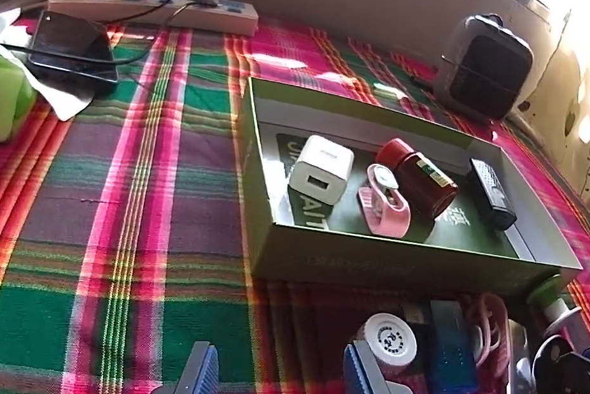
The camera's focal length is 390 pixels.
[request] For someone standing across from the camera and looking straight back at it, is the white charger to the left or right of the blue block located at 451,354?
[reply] right
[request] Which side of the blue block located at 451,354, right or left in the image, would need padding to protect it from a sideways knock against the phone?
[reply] left
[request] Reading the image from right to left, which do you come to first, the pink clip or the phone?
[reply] the pink clip
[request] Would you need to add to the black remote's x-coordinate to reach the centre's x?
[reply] no
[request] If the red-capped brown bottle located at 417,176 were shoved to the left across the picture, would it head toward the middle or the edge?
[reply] the middle
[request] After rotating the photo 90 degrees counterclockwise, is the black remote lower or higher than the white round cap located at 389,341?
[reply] higher
